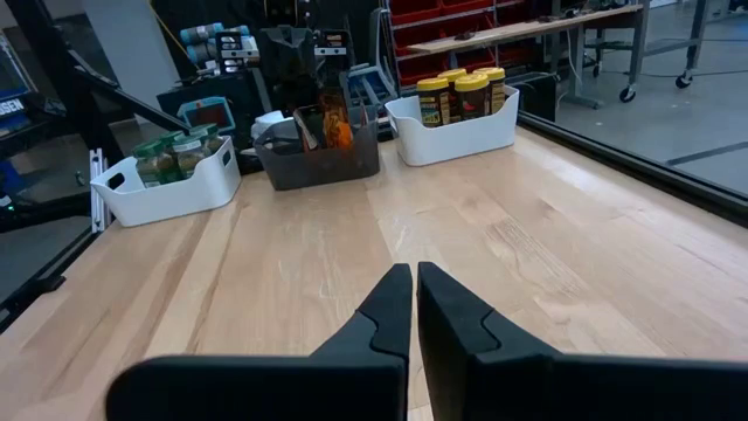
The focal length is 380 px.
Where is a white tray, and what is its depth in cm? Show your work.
Location: (479, 135)
Endpoints: (395, 135), (517, 111)
Size in the image = sqrt((517 - 395)**2 + (135 - 111)**2) = 124 px
Real size ~ 18.7 cm
Distance from the camera = focal length * real size / size in the image = 380 * 18.7 / 124 = 57.3 cm
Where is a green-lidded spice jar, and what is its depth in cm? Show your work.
Location: (157, 167)
Endpoints: (147, 141), (163, 184)
Size in the image = sqrt((163 - 147)**2 + (184 - 141)**2) = 46 px
Real size ~ 6.9 cm
Distance from the camera = focal length * real size / size in the image = 380 * 6.9 / 46 = 57.0 cm
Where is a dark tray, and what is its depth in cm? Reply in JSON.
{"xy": [299, 170], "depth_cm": 59.1}
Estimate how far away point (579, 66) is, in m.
3.457
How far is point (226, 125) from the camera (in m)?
2.586
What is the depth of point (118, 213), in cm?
57.4
